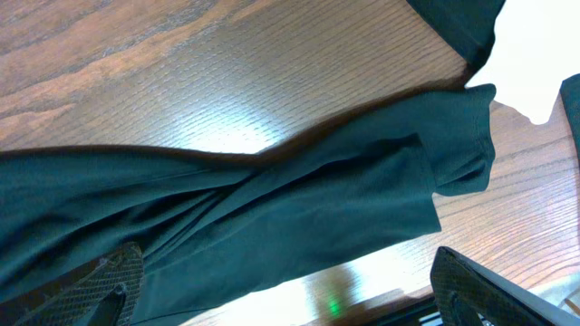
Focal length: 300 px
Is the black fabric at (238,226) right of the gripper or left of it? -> Left, as far as I can tell.
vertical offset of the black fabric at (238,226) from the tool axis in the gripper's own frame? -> It's 9.8 cm down.
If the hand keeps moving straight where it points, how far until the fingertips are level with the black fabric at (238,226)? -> It's 15.3 cm.
